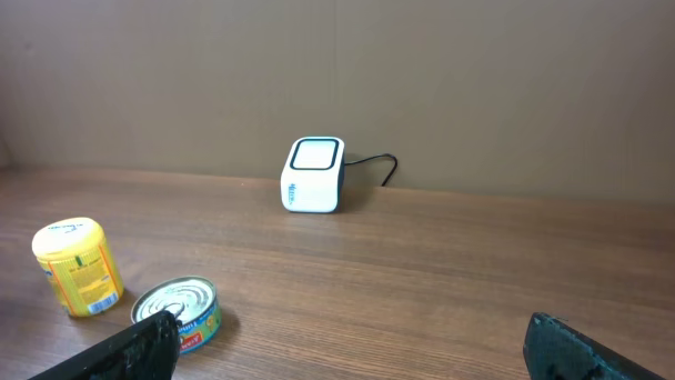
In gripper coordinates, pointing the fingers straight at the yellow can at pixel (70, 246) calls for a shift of 0.267 m left and 0.111 m down.
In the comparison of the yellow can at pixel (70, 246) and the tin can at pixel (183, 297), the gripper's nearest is the tin can.
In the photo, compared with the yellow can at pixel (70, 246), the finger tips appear lower.
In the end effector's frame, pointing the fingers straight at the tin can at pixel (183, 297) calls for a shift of 0.161 m left and 0.157 m down.
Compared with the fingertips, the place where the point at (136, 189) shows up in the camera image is higher.
